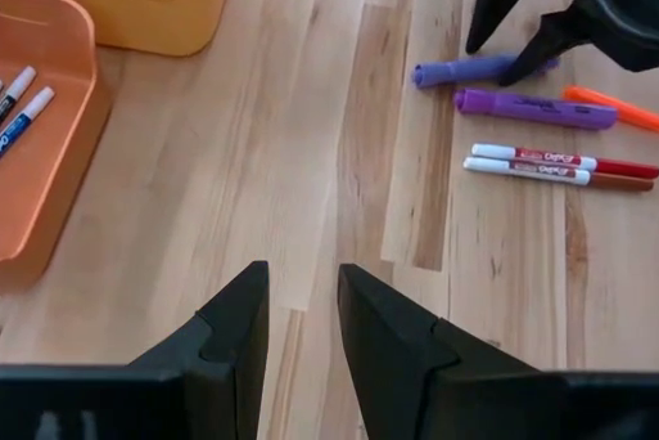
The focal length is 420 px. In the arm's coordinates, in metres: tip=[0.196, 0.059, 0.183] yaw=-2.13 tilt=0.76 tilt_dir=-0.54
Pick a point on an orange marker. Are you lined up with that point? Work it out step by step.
Orange marker: pixel (639, 117)
Spot straight below the gripper: (296, 351)
Offset right in the picture: about 0.277 m
Offset up in the picture: about 0.173 m
Picture right, in the arm's axes = (cos(yaw), sin(yaw)) = (cos(-2.13), sin(-2.13)) = (-0.531, -0.848)
Picture up, in the arm's axes = (-sin(yaw), cos(yaw)) = (0.848, -0.531)
Move = offset right * picture right + offset up * picture up = 0.277 * (-0.531, -0.848) + 0.173 * (0.848, -0.531) = (0.000, -0.327) m
Target = tip + move = (0.196, 0.059) + (0.000, -0.327) = (0.196, -0.268) m
Distance to move = sqrt(0.000^2 + (-0.327)^2) = 0.327 m
Lined up (within 0.02 m)? 0.327 >= 0.02, so no
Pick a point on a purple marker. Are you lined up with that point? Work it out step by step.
Purple marker: pixel (477, 100)
Spot straight below the gripper: (296, 351)
Offset right in the picture: about 0.146 m
Offset up in the picture: about 0.183 m
Picture right, in the arm's axes = (cos(yaw), sin(yaw)) = (cos(-2.13), sin(-2.13)) = (-0.531, -0.848)
Picture up, in the arm's axes = (-sin(yaw), cos(yaw)) = (0.848, -0.531)
Move = offset right * picture right + offset up * picture up = 0.146 * (-0.531, -0.848) + 0.183 * (0.848, -0.531) = (0.078, -0.221) m
Target = tip + move = (0.196, 0.059) + (0.078, -0.221) = (0.274, -0.162) m
Distance to move = sqrt(0.078^2 + (-0.221)^2) = 0.234 m
Lined up (within 0.02 m)? 0.234 >= 0.02, so no
